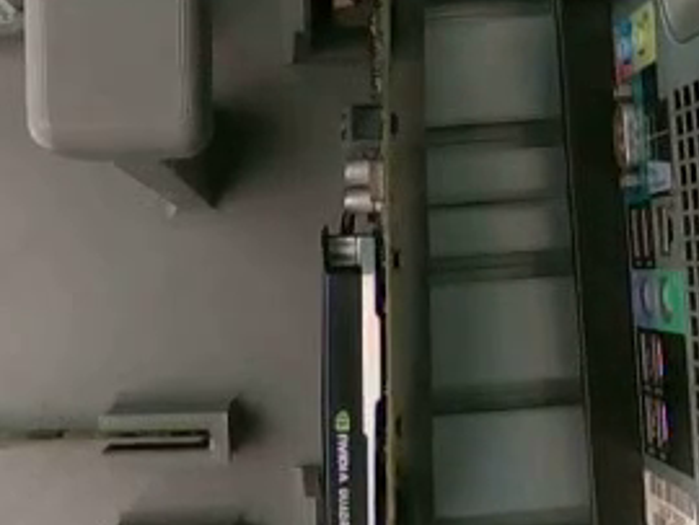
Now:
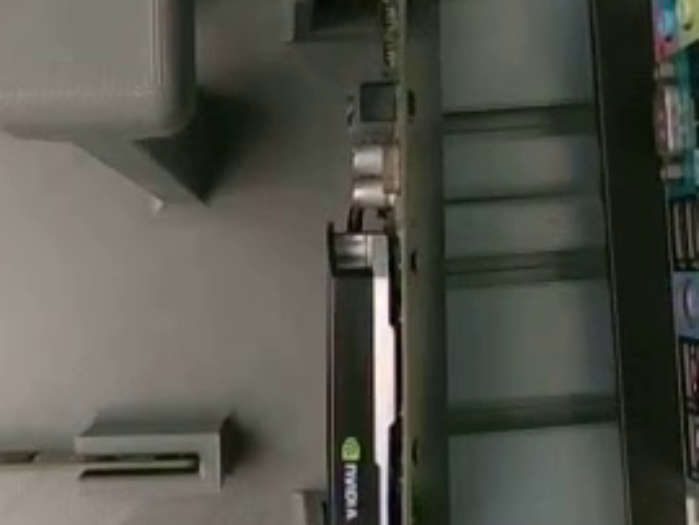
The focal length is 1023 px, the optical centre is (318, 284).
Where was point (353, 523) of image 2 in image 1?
[344, 486]
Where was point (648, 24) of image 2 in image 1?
[609, 49]
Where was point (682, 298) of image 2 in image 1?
[639, 293]
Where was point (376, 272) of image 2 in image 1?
[364, 270]
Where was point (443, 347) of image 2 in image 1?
[428, 337]
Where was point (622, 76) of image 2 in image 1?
[585, 95]
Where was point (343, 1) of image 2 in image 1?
[337, 29]
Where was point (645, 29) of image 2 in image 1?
[607, 53]
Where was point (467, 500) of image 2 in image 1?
[449, 474]
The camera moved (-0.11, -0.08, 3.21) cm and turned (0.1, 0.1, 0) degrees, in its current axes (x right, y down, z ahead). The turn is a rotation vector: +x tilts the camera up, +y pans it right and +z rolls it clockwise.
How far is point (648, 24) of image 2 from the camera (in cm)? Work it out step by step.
Match in image 1: (609, 49)
Lens distortion: small
With the camera's turn undone = (609, 49) rotated by (-0.1, -0.1, 0) degrees = (607, 51)
Disparity in x = 607 - 648 = -41 px
Pixels from centre = 607 - 318 = 289 px
Depth = (focal length · move right - pixels from centre · move ahead) / disparity = (1023 · (-0.11) - 289 · 3.21) / (-41) = (-112.53 - 927.69) / (-41) = -1040.22 / (-41) = 25.4 cm
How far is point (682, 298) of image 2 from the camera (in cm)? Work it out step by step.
Match in image 1: (639, 293)
Lens distortion: small
With the camera's turn undone = (639, 293) rotated by (-0.1, -0.1, 0) degrees = (637, 295)
Disparity in x = 637 - 682 = -45 px
Pixels from centre = 637 - 318 = 319 px
Depth = (focal length · move right - pixels from centre · move ahead) / disparity = (1023 · (-0.11) - 319 · 3.21) / (-45) = (-112.53 - 1023.99) / (-45) = -1136.52 / (-45) = 25.3 cm
